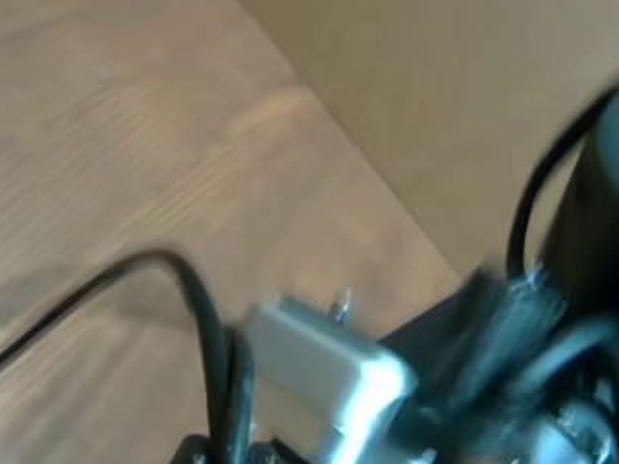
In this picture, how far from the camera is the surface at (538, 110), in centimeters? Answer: 87.2
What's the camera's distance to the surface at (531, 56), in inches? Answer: 33.3
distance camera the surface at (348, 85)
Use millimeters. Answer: 941
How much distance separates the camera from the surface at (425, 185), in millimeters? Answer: 974
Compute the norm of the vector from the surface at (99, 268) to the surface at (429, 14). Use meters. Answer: 0.576
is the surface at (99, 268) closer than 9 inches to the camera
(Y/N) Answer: N
